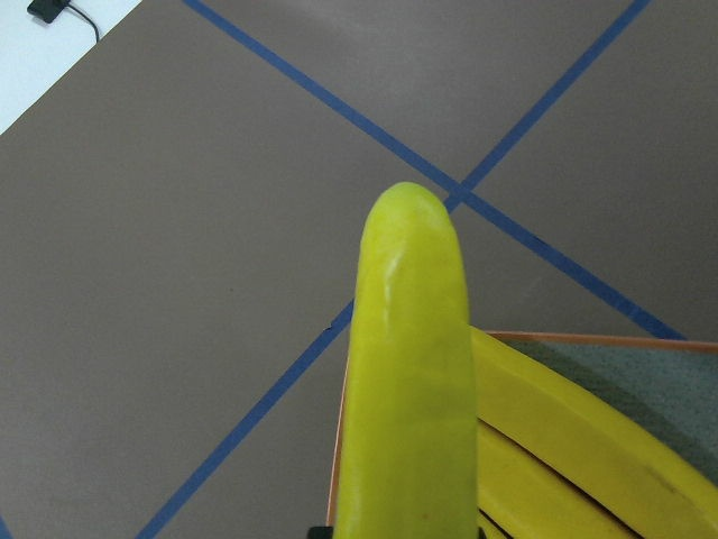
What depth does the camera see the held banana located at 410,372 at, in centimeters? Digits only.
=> 12.8
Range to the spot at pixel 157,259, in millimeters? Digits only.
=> 393
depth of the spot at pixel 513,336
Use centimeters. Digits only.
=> 29.3
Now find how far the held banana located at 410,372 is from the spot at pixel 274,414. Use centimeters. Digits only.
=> 22.5
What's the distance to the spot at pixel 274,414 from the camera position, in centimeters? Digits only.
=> 33.3
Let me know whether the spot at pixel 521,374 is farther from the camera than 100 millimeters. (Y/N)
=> Y
